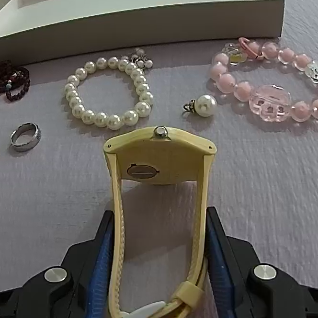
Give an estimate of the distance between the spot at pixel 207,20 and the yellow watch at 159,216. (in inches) 6.1in
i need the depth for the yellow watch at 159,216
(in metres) 0.137m
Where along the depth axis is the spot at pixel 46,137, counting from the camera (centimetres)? 18.1cm
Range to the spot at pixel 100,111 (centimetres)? 19.0cm
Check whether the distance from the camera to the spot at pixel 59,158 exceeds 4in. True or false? True
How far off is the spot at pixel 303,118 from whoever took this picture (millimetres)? 158mm
